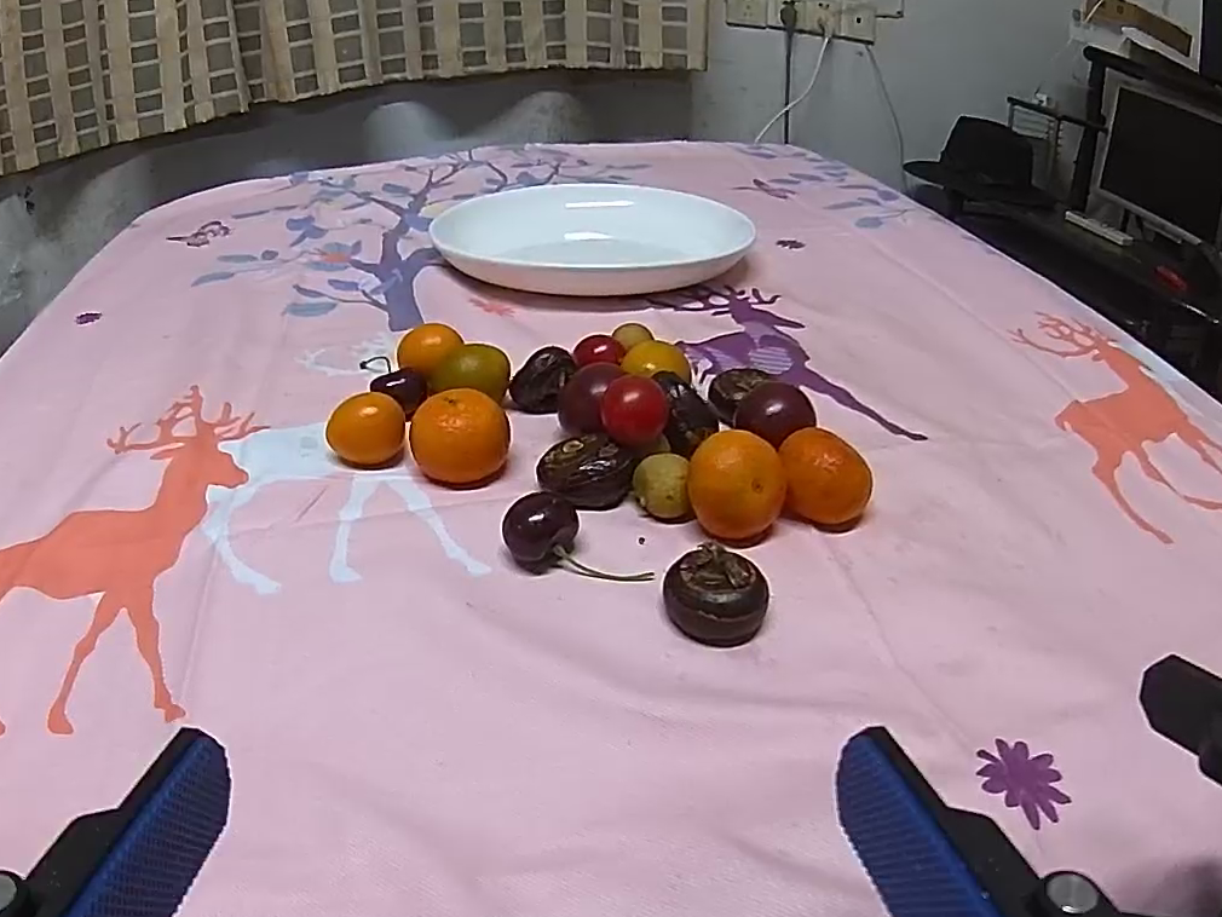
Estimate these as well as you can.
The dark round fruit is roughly 3.9 cm across.
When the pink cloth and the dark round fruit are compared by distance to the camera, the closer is the pink cloth.
